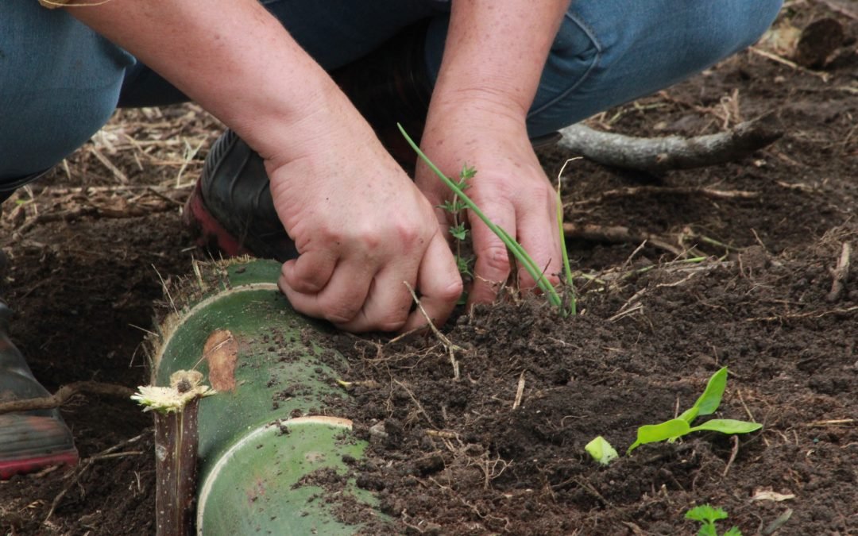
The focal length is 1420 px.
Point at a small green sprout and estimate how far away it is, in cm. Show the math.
Pixel: (497, 232)
Endpoints: (396, 125), (573, 312)
Size in pixels = √((573 − 396)² + (312 − 125)²) = 257 px
Physical size ≈ 20.0 cm
Distance from the camera = focal length × physical size / size in pixels = 1420 × 20.0 / 257 = 110.5 cm
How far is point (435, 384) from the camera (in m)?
1.060
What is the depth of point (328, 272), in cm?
110.7
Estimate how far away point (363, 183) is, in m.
1.076
